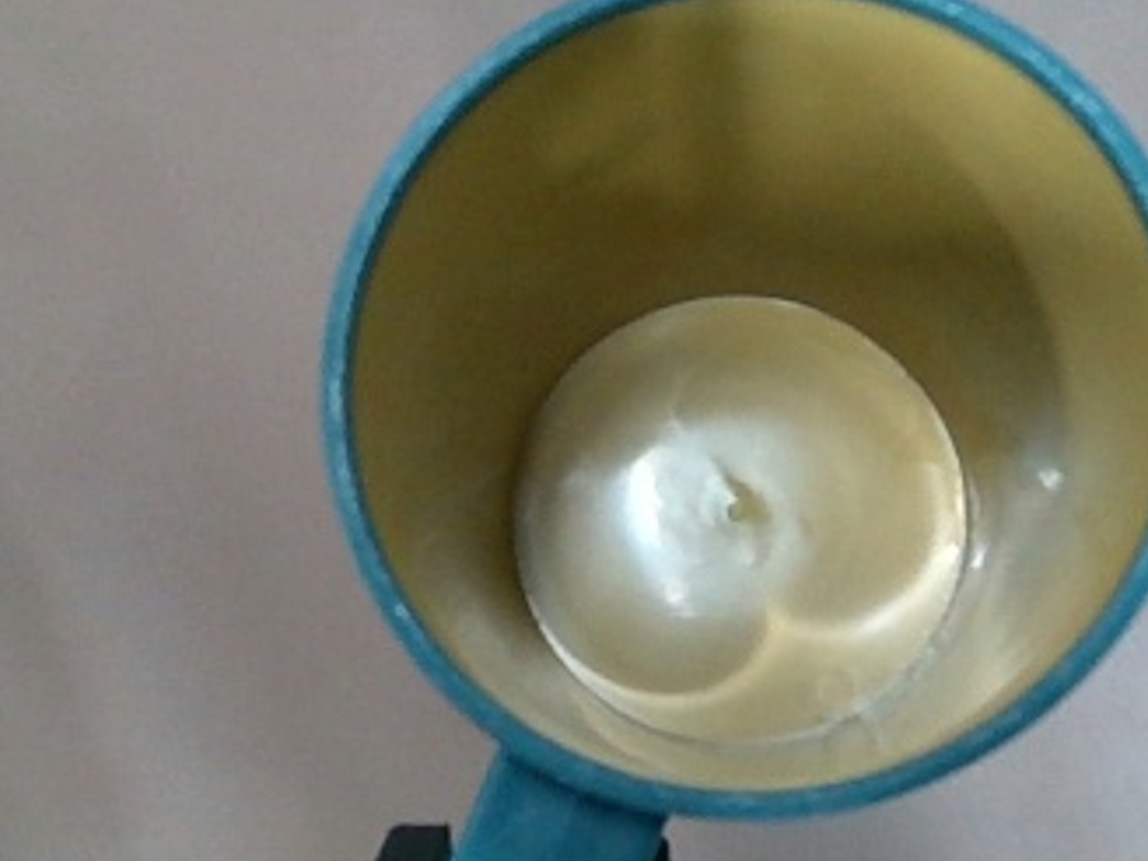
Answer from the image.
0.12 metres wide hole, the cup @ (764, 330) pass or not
Yes
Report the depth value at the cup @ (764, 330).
Roughly 195 millimetres
